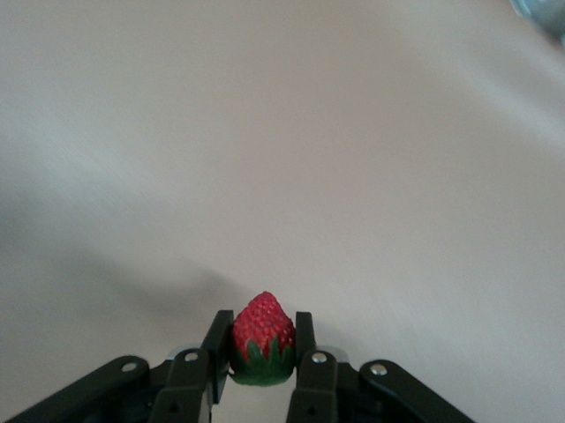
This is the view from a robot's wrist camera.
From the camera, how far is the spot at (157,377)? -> around 11.3 cm
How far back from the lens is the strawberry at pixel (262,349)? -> around 13.0 cm
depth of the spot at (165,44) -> around 22.9 cm
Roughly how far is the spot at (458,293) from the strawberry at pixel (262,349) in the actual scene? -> around 16.4 cm
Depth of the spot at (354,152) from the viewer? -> around 23.6 cm
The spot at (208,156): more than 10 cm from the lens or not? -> yep
